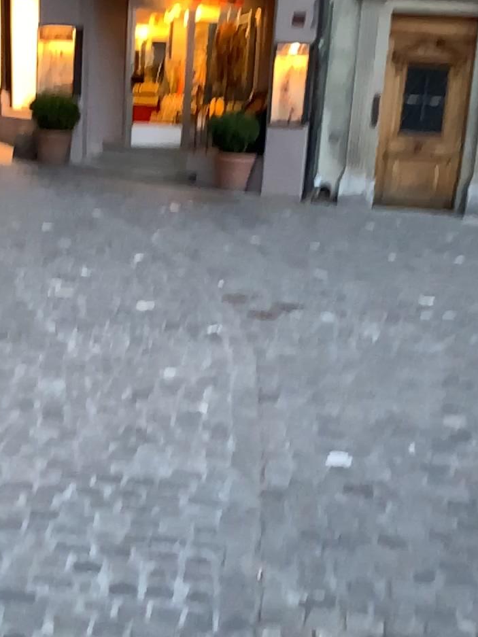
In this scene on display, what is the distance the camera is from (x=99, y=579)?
2.69m

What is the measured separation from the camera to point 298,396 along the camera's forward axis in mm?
4402

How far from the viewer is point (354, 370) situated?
4.81 meters

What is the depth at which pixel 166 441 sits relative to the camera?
3.77m

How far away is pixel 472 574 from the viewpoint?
2900 mm

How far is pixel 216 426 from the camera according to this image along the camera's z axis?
3.97 meters

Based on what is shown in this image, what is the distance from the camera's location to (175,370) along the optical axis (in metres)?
4.63

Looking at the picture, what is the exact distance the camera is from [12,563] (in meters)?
2.73

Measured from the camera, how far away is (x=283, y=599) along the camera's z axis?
2.68m
